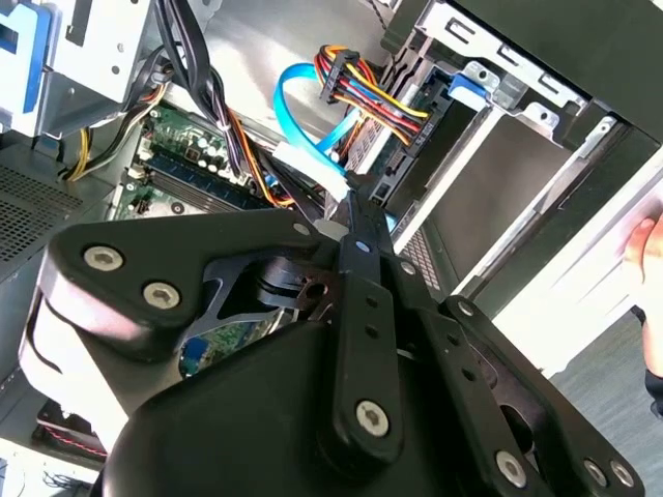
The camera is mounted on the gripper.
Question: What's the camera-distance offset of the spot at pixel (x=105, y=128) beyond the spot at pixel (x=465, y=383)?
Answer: Approx. 26.4 centimetres.

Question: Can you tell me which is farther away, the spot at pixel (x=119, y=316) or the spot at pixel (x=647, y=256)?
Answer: The spot at pixel (x=647, y=256).

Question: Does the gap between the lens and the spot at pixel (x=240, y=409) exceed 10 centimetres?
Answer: No.

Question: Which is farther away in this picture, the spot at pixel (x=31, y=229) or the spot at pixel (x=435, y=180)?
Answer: The spot at pixel (x=31, y=229).

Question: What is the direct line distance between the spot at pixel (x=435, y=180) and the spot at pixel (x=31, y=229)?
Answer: Approx. 27.8 centimetres.

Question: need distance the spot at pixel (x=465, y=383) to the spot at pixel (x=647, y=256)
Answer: Approx. 39.5 centimetres.

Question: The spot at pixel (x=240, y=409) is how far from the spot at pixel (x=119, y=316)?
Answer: Approx. 2.5 centimetres.

